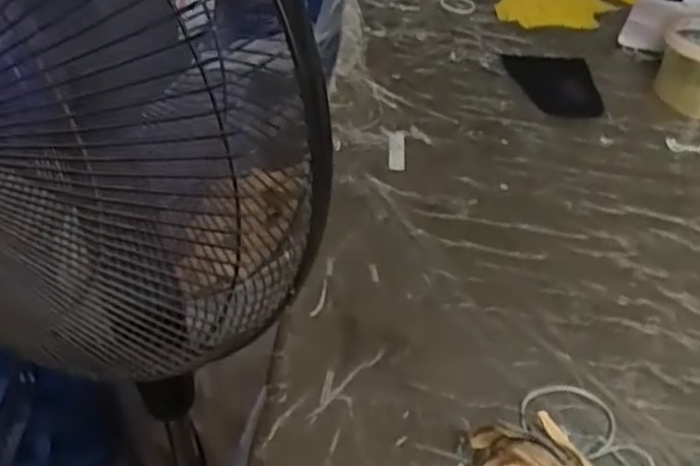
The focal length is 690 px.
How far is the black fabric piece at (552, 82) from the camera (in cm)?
77.7
